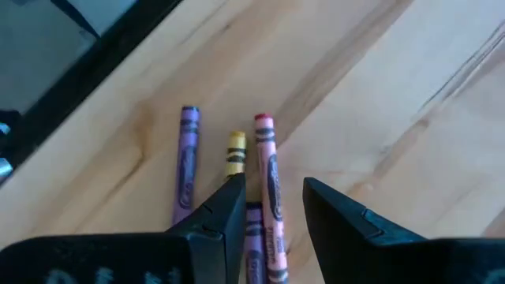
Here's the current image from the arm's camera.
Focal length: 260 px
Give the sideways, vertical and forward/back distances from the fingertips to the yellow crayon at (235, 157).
left 2.1 cm, up 0.8 cm, forward 1.2 cm
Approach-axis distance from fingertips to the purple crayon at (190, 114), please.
roughly 2.4 cm
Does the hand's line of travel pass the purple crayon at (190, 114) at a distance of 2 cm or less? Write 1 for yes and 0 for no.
0
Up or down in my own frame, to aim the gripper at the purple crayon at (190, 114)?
up
